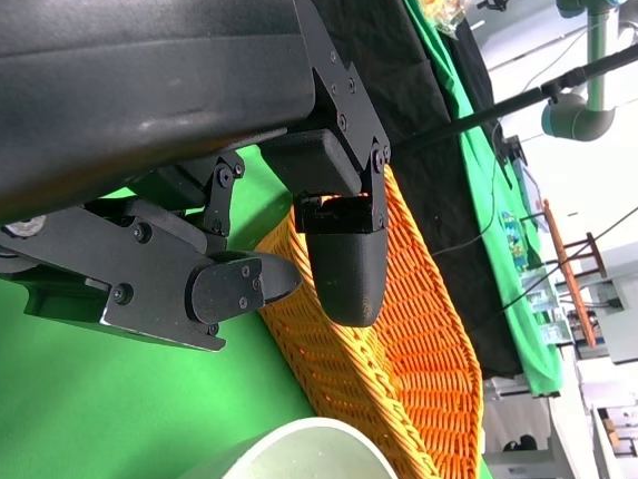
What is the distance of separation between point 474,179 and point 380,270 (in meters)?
0.785

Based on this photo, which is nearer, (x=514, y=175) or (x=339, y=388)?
(x=339, y=388)

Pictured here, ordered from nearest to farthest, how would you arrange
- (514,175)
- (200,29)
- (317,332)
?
1. (200,29)
2. (317,332)
3. (514,175)

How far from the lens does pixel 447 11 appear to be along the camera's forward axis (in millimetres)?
817

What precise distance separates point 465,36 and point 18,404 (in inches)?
50.35

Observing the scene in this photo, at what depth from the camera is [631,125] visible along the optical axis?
5.558ft

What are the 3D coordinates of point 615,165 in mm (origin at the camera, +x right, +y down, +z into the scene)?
(1234, -308, 1784)

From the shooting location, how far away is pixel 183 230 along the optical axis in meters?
0.102

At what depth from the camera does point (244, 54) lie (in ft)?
0.233

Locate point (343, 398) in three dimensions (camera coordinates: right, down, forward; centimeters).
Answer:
(1.8, 11.7, 32.4)

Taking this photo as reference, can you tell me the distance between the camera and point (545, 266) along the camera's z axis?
981mm

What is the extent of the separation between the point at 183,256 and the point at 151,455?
182 millimetres

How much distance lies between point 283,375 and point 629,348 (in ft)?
4.332

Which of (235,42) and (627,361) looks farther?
(627,361)

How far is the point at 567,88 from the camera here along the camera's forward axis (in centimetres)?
70.8

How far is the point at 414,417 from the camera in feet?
1.414

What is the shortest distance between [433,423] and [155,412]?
0.283 m

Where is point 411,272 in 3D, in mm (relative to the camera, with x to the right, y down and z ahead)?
(95, 34, 448)

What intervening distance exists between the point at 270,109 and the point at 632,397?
6557 mm

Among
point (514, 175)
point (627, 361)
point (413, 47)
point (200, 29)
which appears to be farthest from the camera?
point (514, 175)

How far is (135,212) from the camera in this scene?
88mm

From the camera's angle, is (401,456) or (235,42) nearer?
(235,42)

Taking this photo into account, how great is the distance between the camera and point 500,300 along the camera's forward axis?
94.7cm
